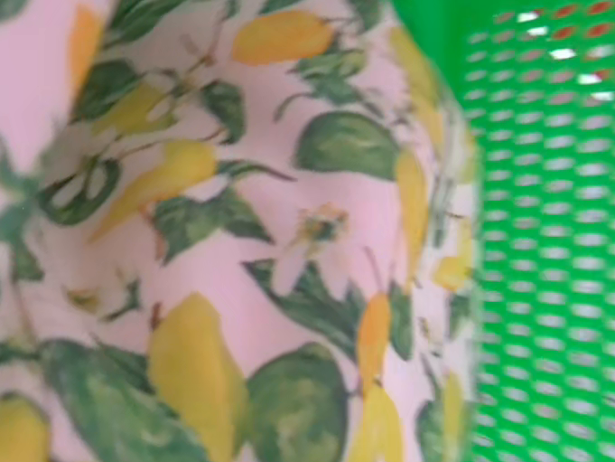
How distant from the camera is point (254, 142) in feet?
0.422

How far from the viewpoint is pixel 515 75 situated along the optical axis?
0.250 m

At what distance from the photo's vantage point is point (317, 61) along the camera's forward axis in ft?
0.488

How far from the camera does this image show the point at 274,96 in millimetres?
140

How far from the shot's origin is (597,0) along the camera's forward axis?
22.7 centimetres

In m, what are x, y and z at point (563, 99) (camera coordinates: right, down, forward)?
(0.087, -0.042, 0.234)

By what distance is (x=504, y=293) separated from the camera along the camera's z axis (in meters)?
0.241

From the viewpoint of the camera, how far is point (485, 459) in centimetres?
23.5

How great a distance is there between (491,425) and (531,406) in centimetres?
1.8

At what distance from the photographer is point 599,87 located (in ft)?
0.731

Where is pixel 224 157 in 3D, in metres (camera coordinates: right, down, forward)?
(-0.018, -0.013, 0.124)

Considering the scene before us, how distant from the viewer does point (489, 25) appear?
0.859 feet

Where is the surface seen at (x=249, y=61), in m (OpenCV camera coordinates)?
(-0.015, -0.037, 0.146)
